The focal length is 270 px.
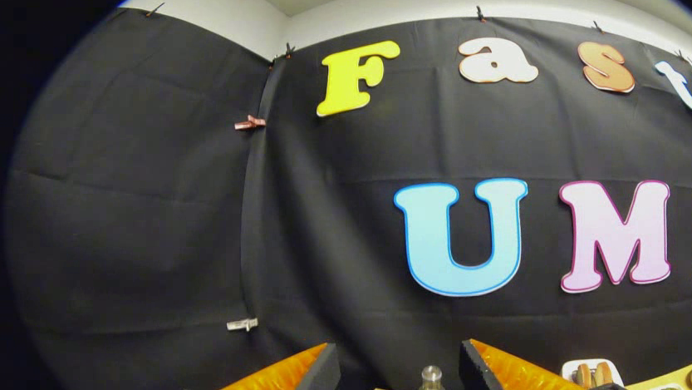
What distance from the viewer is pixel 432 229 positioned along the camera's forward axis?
576 millimetres

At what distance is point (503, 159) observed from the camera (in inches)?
21.42

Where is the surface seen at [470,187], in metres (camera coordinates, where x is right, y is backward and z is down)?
(0.284, -0.562, -0.026)

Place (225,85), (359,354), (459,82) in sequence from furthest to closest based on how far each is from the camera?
(225,85) > (459,82) > (359,354)

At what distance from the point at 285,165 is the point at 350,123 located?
9.52 inches

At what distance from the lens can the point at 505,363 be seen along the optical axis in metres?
0.085

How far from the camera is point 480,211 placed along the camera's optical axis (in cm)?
53.7

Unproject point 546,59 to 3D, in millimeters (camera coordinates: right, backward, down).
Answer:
(563, -536, -516)

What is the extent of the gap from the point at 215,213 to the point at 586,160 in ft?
3.338

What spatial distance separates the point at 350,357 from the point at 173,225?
2.038ft

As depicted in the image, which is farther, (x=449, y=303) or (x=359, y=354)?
(x=359, y=354)

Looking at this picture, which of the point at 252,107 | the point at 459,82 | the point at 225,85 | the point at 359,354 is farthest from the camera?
the point at 252,107

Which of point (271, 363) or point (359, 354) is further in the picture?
point (271, 363)

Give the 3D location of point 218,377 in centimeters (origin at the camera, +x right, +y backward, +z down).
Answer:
(-41.4, -52.3, 55.3)

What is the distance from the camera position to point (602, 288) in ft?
1.149

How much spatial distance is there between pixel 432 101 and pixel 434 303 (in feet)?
1.944

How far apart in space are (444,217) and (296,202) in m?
0.408

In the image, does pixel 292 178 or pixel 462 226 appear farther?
pixel 292 178

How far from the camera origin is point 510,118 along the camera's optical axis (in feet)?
1.833

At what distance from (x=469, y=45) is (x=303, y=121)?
61.2cm

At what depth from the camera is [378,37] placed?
83.5 cm

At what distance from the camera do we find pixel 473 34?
0.677 metres

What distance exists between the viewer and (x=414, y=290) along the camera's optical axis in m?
0.555
